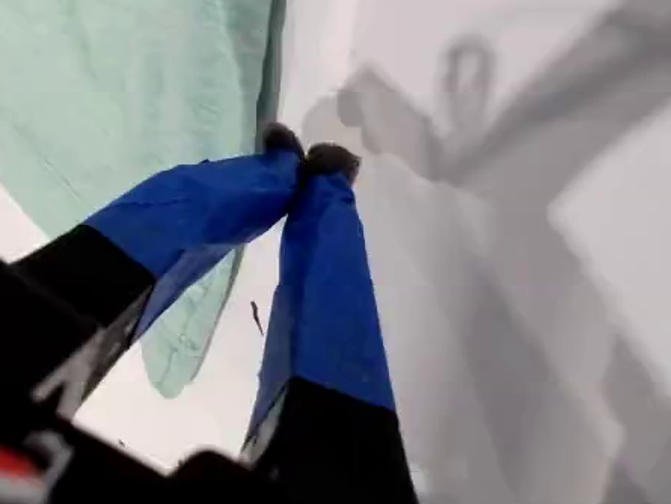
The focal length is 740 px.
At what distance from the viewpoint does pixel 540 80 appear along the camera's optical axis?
162 mm

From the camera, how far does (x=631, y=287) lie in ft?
0.54

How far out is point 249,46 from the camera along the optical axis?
210 millimetres

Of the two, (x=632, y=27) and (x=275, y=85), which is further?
(x=275, y=85)

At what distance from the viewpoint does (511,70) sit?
0.17 m

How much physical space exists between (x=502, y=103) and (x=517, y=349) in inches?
2.36

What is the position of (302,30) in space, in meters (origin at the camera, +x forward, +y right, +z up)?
(0.201, -0.009, 0.061)

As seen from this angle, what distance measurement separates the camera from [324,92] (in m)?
0.20

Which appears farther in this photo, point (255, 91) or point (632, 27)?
point (255, 91)

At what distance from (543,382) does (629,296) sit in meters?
0.03

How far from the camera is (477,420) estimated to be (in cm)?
19.8

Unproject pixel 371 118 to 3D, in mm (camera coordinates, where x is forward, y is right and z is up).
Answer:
(194, 9, 35)

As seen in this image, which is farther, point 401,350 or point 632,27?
point 401,350

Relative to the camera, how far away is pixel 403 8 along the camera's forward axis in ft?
0.59

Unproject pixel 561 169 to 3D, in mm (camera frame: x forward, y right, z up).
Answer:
(165, 49, 18)

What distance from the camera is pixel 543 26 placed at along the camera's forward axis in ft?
0.52

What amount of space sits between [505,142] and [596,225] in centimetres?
2.7

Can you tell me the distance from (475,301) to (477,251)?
0.52 inches

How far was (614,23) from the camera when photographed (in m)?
0.15

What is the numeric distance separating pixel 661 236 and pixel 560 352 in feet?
0.12
